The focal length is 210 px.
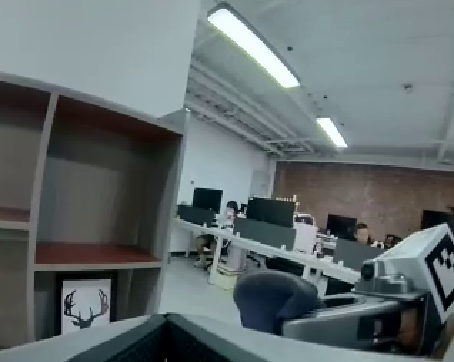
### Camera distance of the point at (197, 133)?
Around 13.7 ft

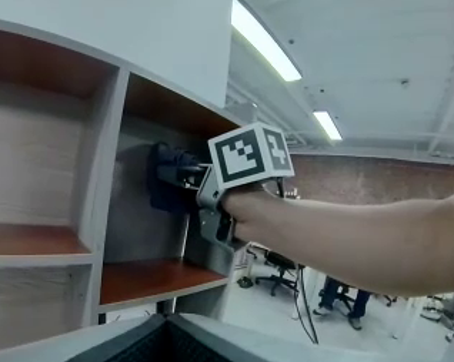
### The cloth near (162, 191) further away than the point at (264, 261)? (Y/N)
N

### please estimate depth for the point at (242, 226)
Around 0.9 ft

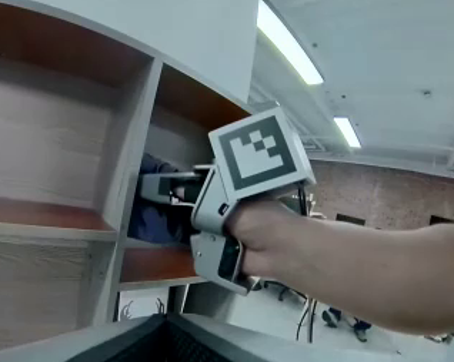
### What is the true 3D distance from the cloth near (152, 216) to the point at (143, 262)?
Around 0.4 ft

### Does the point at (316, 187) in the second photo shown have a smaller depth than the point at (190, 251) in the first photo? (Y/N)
N

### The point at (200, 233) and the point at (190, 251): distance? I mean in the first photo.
Around 1.9 ft

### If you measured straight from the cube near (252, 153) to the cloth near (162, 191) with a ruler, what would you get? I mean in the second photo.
Around 0.6 ft

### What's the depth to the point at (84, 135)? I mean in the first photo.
Around 1.3 ft

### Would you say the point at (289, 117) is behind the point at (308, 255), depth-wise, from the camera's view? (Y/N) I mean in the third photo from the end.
Y

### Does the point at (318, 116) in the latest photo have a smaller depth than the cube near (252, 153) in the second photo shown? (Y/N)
N

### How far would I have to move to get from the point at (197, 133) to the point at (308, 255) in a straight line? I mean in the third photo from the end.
Around 9.8 ft

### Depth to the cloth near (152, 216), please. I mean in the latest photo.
Around 0.8 ft

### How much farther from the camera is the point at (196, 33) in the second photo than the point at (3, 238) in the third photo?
0.9 ft

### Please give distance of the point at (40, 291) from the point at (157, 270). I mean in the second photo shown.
Around 0.7 ft

